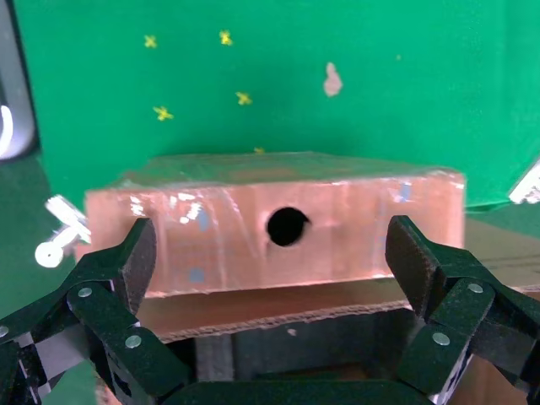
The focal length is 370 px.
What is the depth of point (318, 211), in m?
0.163
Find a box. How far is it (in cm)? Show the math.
Pixel: (245, 238)
Edges: (92, 232), (463, 202)
Span in pixels = sqrt((463 - 92)**2 + (232 - 202)**2) = 372 px
Actual span ~ 16.4 cm
Distance = focal length * actual span / span in pixels = 370 * 16.4 / 372 = 16.3 cm
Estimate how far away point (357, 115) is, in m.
0.382
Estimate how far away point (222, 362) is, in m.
0.405
